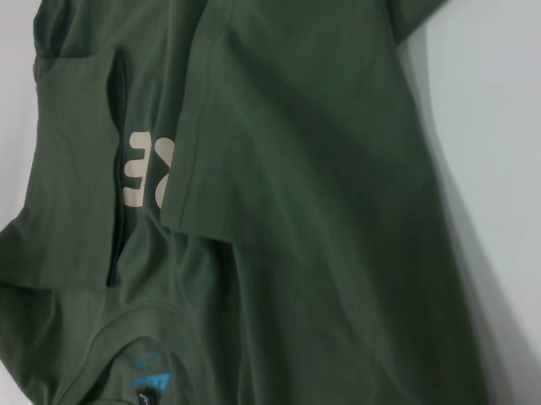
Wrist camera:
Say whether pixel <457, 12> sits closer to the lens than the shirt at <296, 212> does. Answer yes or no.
yes

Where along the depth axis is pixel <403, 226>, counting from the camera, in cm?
approximately 21.4 cm

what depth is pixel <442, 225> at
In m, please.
approximately 0.206 m

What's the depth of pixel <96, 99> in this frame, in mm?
approximately 401 mm

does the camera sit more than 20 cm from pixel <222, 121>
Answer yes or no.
yes

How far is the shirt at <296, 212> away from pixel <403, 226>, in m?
approximately 0.056 m

